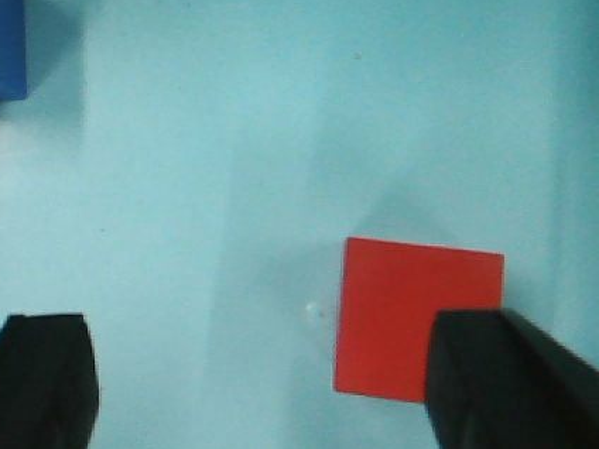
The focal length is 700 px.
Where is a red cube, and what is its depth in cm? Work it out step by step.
Location: (407, 305)
Opposite edges: (408, 401), (426, 245)
Apparent size = sqrt((426 - 408)**2 + (401 - 245)**2) = 157 px
Real size ~ 3.6 cm
Distance from the camera = focal length * real size / apparent size = 700 * 3.6 / 157 = 16.1 cm
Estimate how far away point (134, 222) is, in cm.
20.1
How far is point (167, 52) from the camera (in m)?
0.207
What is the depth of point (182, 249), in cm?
19.8
